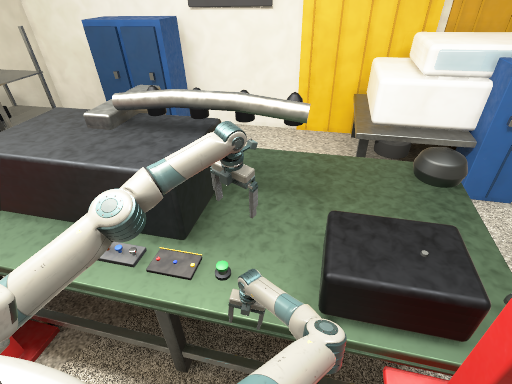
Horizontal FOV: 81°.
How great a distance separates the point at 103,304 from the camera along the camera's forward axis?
2.275 m

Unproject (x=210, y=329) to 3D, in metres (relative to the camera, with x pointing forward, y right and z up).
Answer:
(2.090, -0.316, -0.956)

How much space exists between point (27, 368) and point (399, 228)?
126.4 cm

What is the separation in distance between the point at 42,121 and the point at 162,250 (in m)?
1.221

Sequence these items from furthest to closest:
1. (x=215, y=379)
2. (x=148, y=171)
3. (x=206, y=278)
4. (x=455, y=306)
(x=215, y=379)
(x=206, y=278)
(x=455, y=306)
(x=148, y=171)

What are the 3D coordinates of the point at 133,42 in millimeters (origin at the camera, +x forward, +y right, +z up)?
(4116, -1677, 2047)

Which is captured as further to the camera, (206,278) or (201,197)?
(201,197)

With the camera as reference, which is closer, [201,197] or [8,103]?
[201,197]

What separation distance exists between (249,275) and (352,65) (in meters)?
3.967

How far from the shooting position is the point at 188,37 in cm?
448.7

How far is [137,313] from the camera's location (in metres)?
2.206

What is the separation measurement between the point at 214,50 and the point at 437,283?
4.414 meters

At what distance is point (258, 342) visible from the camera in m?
2.006

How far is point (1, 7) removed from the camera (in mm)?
4536

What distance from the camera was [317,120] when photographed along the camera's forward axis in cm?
468.7

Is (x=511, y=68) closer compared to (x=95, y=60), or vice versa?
(x=511, y=68)

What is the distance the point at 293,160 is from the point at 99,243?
5.809ft

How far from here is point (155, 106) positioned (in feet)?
5.442

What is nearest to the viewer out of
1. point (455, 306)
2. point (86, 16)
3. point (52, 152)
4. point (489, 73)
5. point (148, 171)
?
point (148, 171)

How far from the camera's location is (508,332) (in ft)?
2.050

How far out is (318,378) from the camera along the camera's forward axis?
0.636 m

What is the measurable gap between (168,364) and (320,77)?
3.941 meters

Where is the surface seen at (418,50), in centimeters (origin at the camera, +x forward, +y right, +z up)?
(324.8, 175.6, 152.9)
